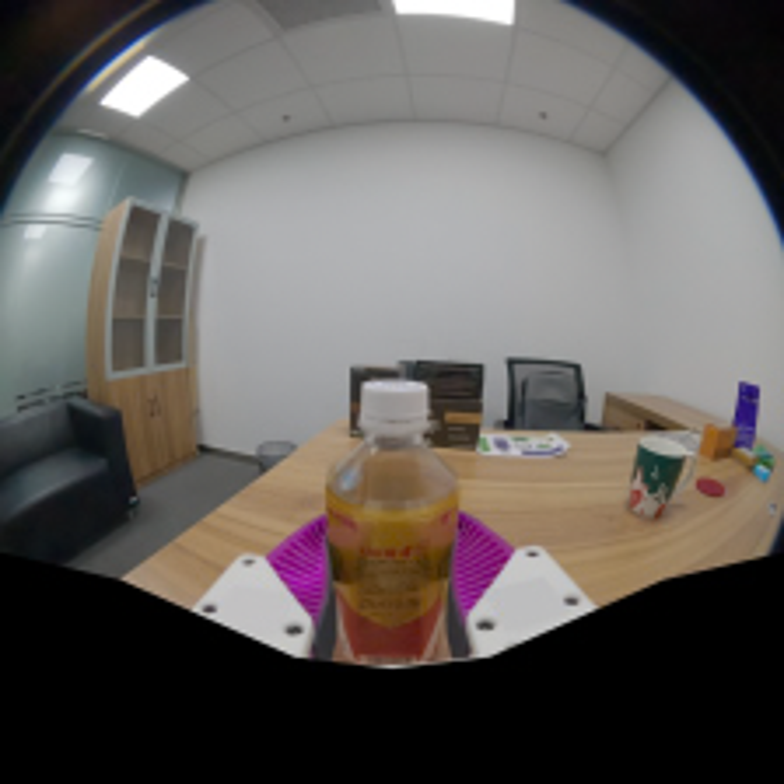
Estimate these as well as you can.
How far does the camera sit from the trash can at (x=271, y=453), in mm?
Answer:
1733 mm
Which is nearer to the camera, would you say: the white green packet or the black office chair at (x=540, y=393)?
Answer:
The white green packet
